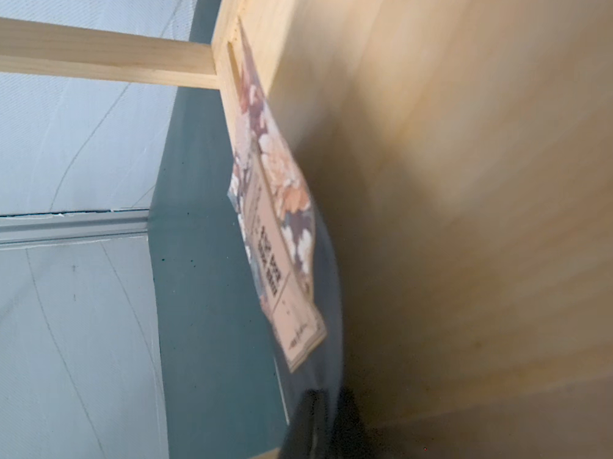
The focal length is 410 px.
Where along the depth axis is the surface at x=465, y=9, counting from the camera? No need to be exact. Answer in a sentence.
=> Seen from the camera, the surface at x=465, y=9 lies at a depth of 7cm.
What distance is the surface at x=259, y=149 from the camera at? No need to be exact. Tell me briefly.
=> The camera depth at the surface at x=259, y=149 is 11cm.
Give the 3D distance separating the surface at x=32, y=428 and the surface at x=314, y=388. No need to be exact. Answer in a sentence.
=> As the crow flies, the surface at x=32, y=428 to the surface at x=314, y=388 is 58cm.
